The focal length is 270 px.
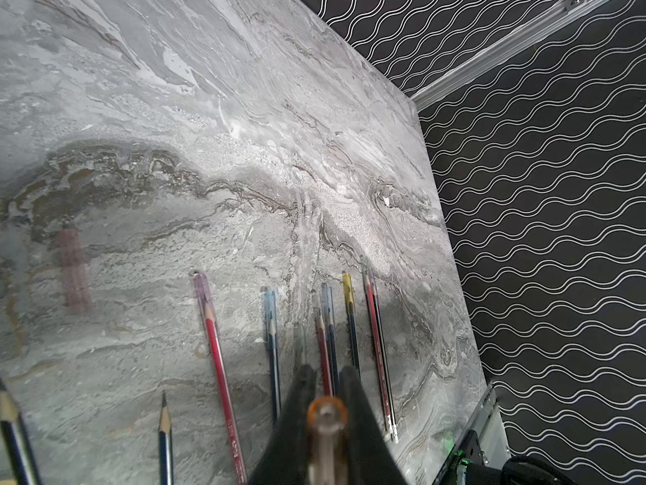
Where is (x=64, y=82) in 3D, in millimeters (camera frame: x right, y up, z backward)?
(-171, 99, -178)

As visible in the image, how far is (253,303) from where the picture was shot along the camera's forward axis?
246mm

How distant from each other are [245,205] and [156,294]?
10.4 centimetres

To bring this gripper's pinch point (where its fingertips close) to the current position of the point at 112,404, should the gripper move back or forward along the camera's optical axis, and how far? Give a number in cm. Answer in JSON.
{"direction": "forward", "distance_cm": 6.8}

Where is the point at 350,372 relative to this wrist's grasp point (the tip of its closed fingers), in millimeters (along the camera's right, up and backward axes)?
(7, 5, 3)

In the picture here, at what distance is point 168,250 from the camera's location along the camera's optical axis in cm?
20.4

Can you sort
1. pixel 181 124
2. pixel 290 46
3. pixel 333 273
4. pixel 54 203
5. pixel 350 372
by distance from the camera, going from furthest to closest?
1. pixel 290 46
2. pixel 333 273
3. pixel 181 124
4. pixel 54 203
5. pixel 350 372

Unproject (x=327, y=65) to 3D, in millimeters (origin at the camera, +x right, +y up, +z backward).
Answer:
(8, 273, -434)

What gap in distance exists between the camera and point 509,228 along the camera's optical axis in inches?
24.79

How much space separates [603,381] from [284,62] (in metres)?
0.777

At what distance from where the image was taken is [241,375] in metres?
0.224

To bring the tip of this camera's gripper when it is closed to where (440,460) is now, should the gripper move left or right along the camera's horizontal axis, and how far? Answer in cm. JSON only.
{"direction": "right", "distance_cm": 17.3}

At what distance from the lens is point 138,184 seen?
0.198 m

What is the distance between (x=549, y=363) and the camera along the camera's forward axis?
0.577m

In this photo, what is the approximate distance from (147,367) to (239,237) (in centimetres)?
11.2

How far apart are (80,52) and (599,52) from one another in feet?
2.769

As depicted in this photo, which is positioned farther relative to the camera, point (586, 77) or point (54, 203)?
point (586, 77)

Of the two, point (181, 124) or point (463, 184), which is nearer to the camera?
point (181, 124)

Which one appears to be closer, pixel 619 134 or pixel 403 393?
pixel 403 393

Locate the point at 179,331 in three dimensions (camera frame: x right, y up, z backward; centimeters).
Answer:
(-10.2, -5.9, -19.8)

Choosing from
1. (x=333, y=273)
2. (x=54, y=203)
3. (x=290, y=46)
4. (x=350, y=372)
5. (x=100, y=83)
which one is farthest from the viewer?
(x=290, y=46)

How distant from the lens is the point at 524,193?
0.610 meters

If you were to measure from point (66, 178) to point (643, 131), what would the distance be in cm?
83.4

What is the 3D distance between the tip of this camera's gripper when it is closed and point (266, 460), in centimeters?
4.0

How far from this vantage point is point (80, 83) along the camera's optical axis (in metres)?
0.185

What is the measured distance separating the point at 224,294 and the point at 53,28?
20.6 cm

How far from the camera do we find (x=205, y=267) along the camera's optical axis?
8.70 inches
